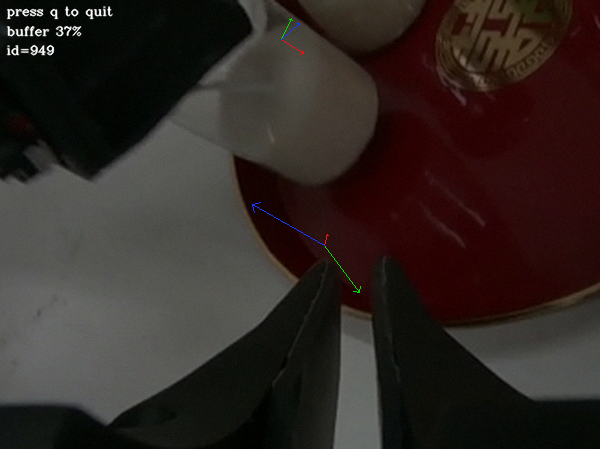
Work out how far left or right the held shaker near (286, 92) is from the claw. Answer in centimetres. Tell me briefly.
3.4 cm to the left, approximately.
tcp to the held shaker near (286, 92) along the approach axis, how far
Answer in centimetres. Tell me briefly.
Approx. 14.4 cm.
